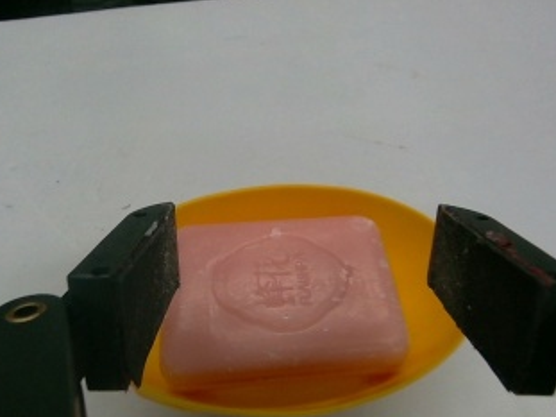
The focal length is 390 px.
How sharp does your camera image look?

The image is somewhat soft and grainy, though the main objects are still easy to make out.

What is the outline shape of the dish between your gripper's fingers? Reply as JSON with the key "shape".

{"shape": "oval"}

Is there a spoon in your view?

No, there's no spoon.

Depth to the spot at pixel <488, 161>, please. Use cm. A rough figure will do. Just the number.

23

how far is the spot at pixel <42, 188> from the pink soap seen at <285, 297> in real life
Use cm. A rough figure will do. Just the number.

16

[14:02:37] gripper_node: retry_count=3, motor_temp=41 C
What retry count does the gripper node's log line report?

The log line reports a retry count of 3.

Check if the orange dish seen at <415, 228> is closer to camera than the pink soap seen at <285, 297>. Return a boolean.

false

